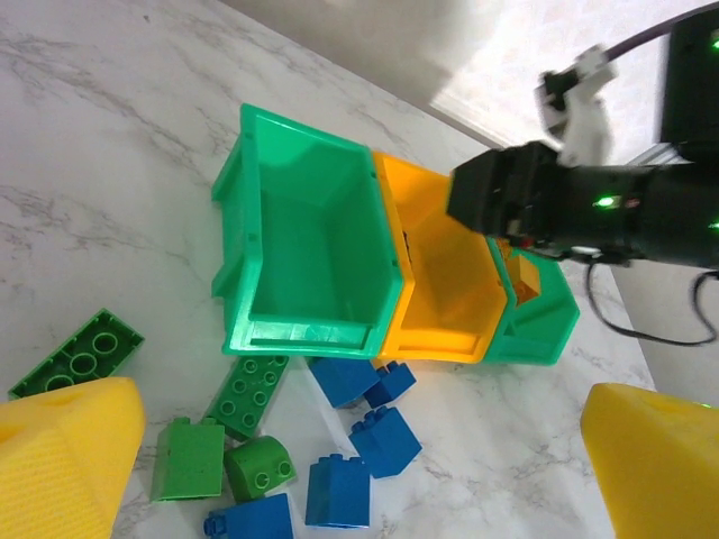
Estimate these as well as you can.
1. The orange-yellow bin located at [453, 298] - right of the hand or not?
Yep
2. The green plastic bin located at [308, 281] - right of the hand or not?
Nope
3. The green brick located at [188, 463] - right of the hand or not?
Nope
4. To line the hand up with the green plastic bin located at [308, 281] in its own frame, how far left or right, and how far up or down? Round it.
0.05 m to the left, then 0.13 m down
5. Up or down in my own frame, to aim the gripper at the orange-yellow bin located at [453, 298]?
Down
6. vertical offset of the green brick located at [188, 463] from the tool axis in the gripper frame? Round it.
0.14 m down
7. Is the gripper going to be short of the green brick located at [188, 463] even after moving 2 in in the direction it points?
Yep
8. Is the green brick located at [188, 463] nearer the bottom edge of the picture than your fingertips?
Yep
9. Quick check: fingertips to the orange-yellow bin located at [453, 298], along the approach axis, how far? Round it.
0.30 m
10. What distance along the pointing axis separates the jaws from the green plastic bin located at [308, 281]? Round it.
0.26 m
